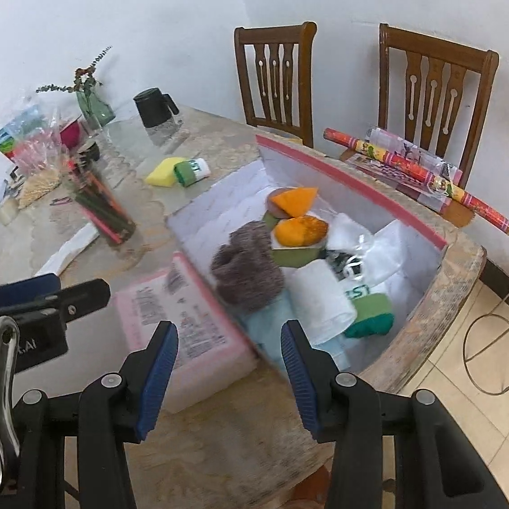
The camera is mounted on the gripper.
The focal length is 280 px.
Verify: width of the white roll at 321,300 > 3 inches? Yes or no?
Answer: No.
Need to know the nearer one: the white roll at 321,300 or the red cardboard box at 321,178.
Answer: The white roll.
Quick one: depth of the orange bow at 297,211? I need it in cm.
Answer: 30.9 centimetres.
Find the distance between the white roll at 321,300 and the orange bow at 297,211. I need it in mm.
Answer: 126 millimetres.
